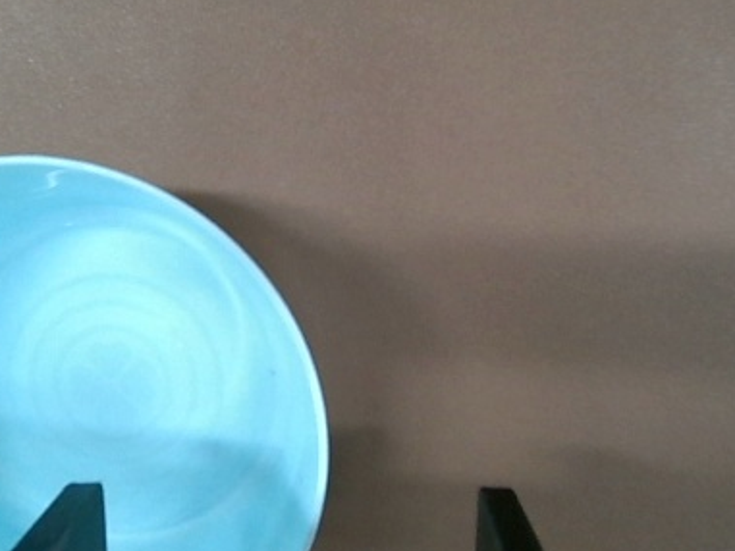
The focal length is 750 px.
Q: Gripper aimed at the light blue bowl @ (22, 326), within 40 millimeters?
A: nope
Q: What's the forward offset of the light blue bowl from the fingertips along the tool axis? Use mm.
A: 33 millimeters
